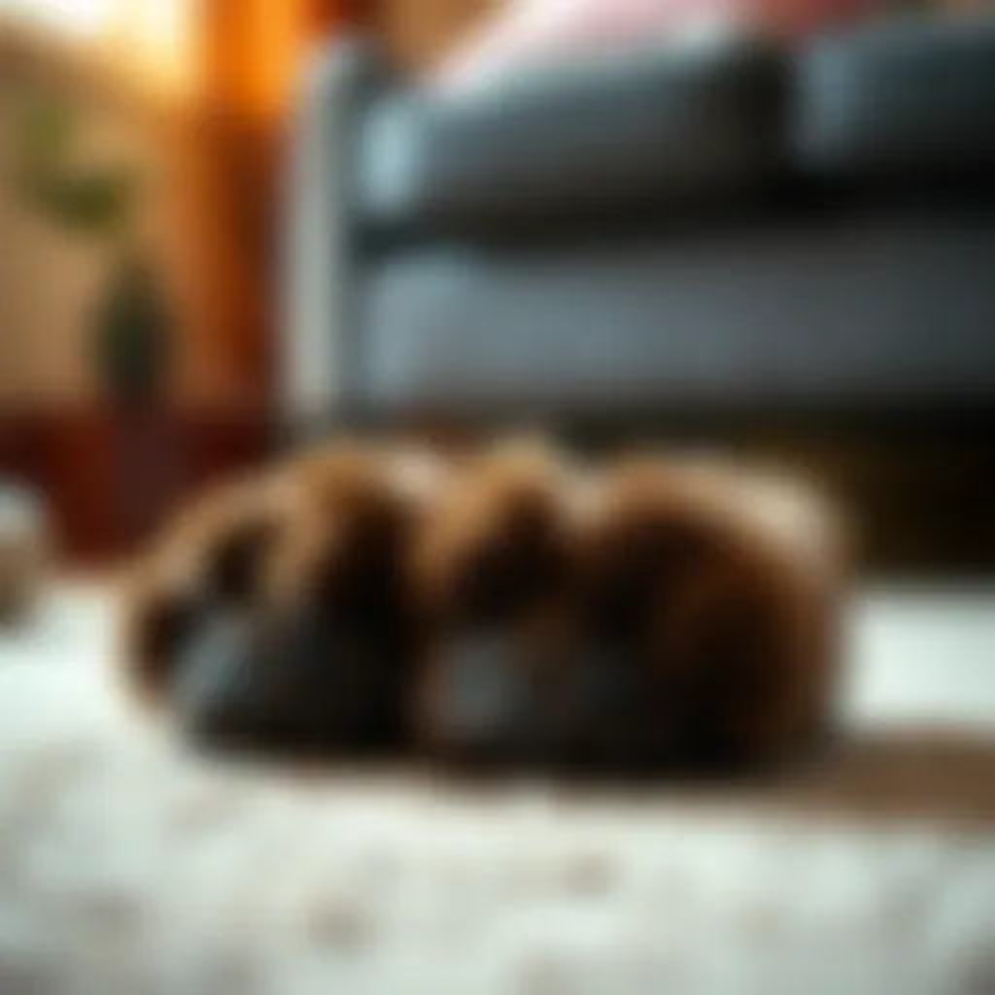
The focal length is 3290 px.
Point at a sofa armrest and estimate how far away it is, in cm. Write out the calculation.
Position in the image: (325, 236)
Edge pixels: (306, 434), (337, 41)
Size in pixels = √((337 − 306)² + (434 − 41)²) = 394 px
Real size ≈ 56.6 cm
Depth = focal length × real size ÷ size in pixels = 3290 × 56.6 ÷ 394 = 472.6 cm
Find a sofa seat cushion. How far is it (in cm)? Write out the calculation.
Position in the image: (578, 140)
Edge pixels: (360, 175), (784, 102)
Size in pixels = √((784 − 360)² + (175 − 102)²) = 430 px
Real size ≈ 57.2 cm
Depth = focal length × real size ÷ size in pixels = 3290 × 57.2 ÷ 430 = 437.6 cm
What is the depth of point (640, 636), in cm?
284.6
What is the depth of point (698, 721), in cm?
286.0
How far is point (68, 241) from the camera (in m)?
5.873
